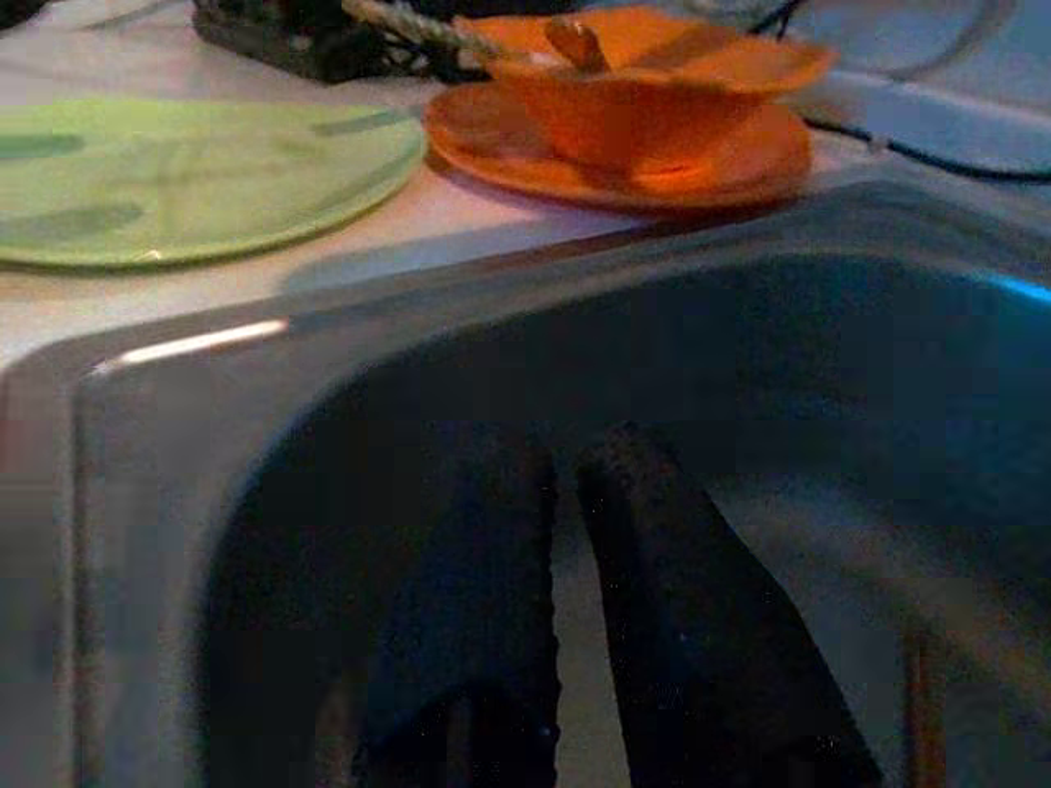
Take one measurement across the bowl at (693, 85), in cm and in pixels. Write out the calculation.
Real size ≈ 14.6 cm
Endpoints: (518, 98), (820, 77)
Apparent size = √((820 − 518)² + (98 − 77)²) = 303 px
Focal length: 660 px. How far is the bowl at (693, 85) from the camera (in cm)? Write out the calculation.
Depth = focal length × real size ÷ apparent size = 660 × 14.6 ÷ 303 = 31.8 cm
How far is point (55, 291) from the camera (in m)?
0.247
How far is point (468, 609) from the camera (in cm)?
6.2
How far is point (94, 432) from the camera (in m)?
0.182
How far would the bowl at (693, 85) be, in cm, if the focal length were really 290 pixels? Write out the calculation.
Depth = focal length × real size ÷ apparent size = 290 × 14.6 ÷ 303 = 14.0 cm
